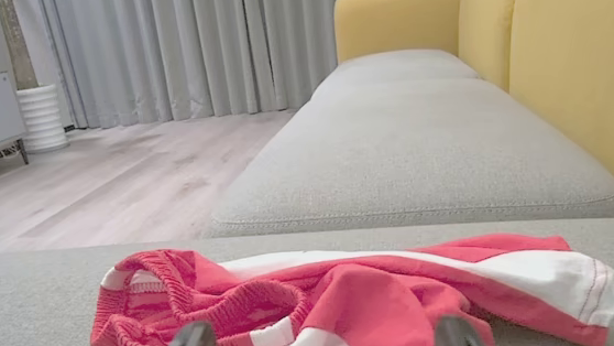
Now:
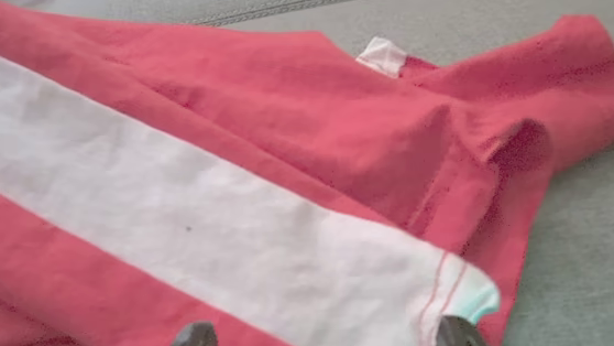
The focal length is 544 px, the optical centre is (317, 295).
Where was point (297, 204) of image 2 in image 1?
out of view
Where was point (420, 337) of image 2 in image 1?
out of view
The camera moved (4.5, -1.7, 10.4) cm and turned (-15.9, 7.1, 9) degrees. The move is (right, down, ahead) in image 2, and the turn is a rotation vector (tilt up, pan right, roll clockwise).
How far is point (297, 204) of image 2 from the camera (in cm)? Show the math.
Same point in image 1: out of view, so can't triangulate
Depth by eye ≈ 14.2 cm
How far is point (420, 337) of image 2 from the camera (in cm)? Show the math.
Same point in image 1: out of view, so can't triangulate
Depth by eye ≈ 12.2 cm
